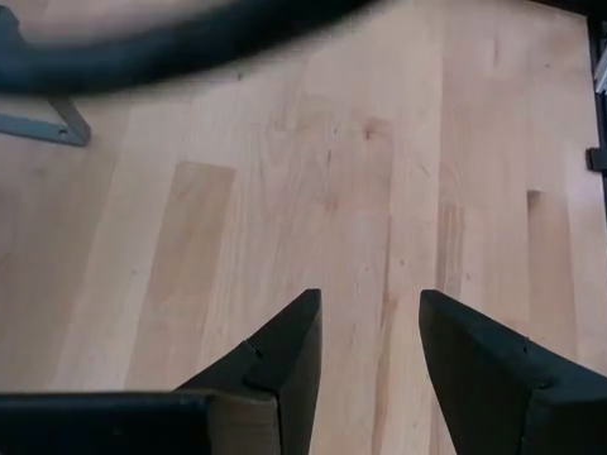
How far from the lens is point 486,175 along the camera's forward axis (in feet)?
1.280

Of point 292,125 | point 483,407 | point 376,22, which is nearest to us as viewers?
point 483,407

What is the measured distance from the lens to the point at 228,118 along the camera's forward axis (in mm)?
371

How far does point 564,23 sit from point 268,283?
46.5 centimetres

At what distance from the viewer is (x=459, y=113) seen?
406 mm

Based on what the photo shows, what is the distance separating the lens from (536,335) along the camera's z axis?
0.349 metres

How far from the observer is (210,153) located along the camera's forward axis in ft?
1.180

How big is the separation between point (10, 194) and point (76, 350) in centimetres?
13.2

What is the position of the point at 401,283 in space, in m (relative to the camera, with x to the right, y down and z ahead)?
(0.085, 0.049, 0.347)

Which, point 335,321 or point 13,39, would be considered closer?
point 13,39

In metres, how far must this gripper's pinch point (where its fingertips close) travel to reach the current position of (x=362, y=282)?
0.239

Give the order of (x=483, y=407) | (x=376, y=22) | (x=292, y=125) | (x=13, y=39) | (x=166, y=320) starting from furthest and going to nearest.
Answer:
(x=376, y=22) > (x=292, y=125) > (x=166, y=320) > (x=13, y=39) > (x=483, y=407)

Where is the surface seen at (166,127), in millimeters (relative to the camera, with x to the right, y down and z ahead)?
(-117, -86, 362)

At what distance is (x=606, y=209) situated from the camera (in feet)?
1.307

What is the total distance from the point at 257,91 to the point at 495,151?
9.49 inches

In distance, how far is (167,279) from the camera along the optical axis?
32.5cm

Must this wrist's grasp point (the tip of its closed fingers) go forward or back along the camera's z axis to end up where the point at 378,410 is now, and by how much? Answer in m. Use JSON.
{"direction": "forward", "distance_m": 0.207}

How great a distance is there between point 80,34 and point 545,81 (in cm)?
47.0

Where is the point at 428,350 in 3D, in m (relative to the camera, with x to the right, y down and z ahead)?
(0.031, 0.030, 0.097)

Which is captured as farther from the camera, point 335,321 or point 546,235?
point 546,235

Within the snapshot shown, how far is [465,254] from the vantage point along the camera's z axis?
36.3cm

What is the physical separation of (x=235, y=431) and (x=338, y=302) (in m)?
0.299

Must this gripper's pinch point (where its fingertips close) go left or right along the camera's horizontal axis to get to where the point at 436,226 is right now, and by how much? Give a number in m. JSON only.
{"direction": "right", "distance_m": 0.104}

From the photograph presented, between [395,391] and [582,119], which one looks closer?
[395,391]

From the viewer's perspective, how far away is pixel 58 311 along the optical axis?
1.014 ft

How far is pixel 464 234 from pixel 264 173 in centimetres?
19.0

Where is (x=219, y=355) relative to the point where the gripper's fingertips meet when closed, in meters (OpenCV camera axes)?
(-0.081, 0.077, 0.206)
